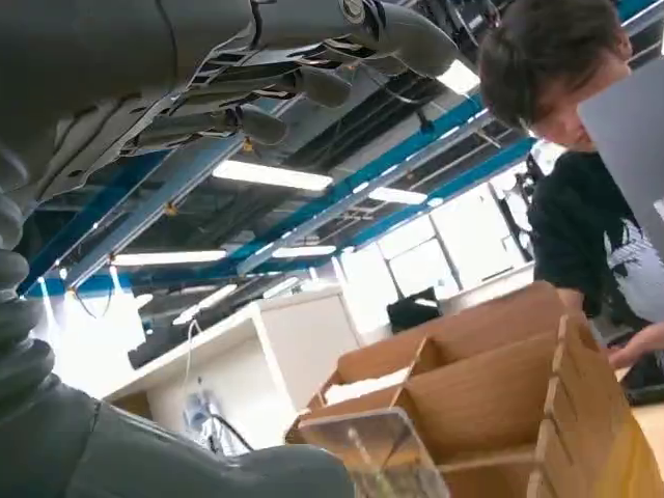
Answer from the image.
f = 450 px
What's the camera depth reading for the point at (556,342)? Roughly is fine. about 22 centimeters
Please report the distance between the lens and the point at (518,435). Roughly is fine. about 23 centimeters
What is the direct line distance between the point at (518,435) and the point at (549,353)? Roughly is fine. about 5 centimeters
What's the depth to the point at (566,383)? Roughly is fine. about 19 centimeters
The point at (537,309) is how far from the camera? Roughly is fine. about 26 centimeters
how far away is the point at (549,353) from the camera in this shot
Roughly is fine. about 22 centimeters
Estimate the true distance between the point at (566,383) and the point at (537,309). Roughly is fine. about 8 centimeters
